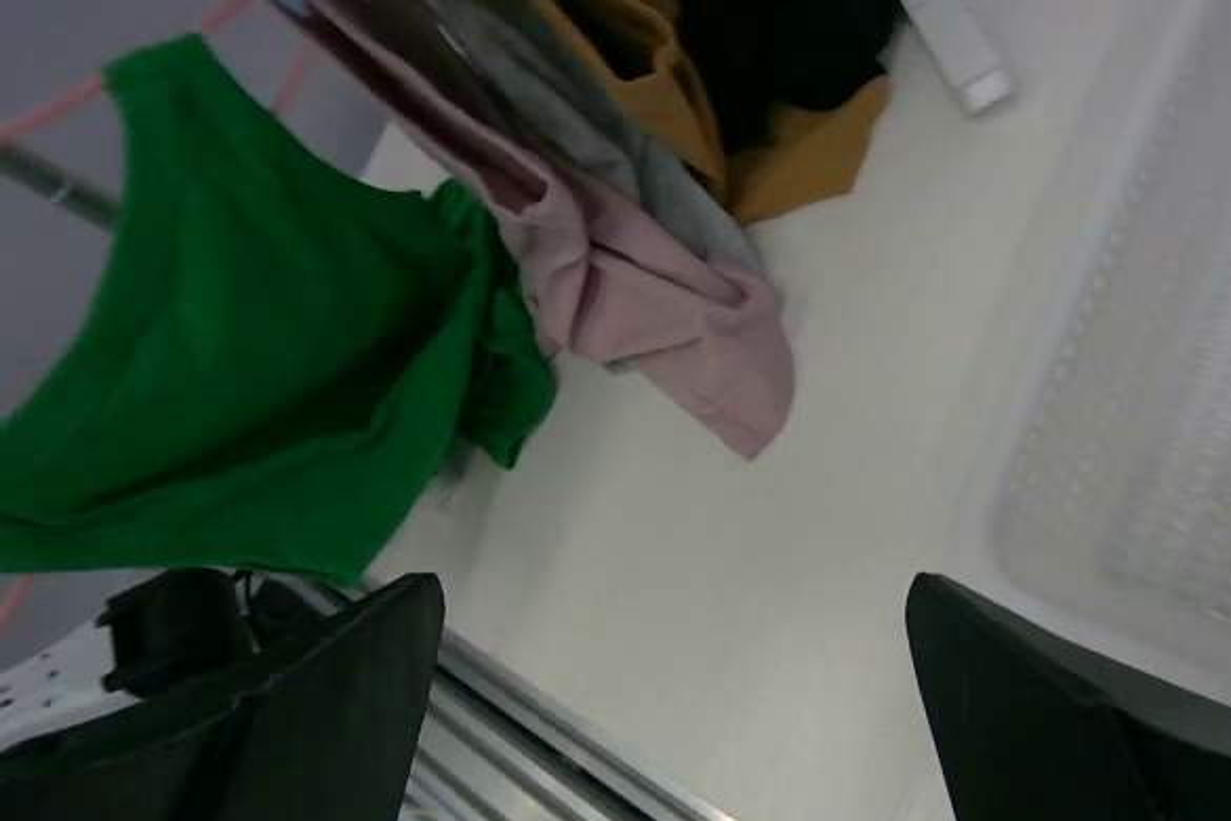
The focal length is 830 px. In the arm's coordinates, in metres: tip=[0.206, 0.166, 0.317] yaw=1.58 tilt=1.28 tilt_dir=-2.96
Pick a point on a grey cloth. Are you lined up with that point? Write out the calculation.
Grey cloth: at (493, 24)
Spot straight below the gripper: (1001, 716)
Offset right in the image ≈ -0.147 m
Offset up in the image ≈ 0.309 m
Image right, in the arm's axes = (cos(yaw), sin(yaw)) = (cos(1.58), sin(1.58)) = (-0.009, 1.000)
Image up, in the arm's axes = (-sin(yaw), cos(yaw)) = (-1.000, -0.009)
Move = offset right × image right + offset up × image up = -0.147 × (-0.009, 1.000) + 0.309 × (-1.000, -0.009) = (-0.308, -0.150) m
Goal = tip + move = (0.206, 0.166) + (-0.308, -0.150) = (-0.102, 0.016) m
Length of the move = √((-0.308)² + (-0.150)²) = 0.343 m
Lined up (within 0.02 m)? 0.343 ≥ 0.02, so no
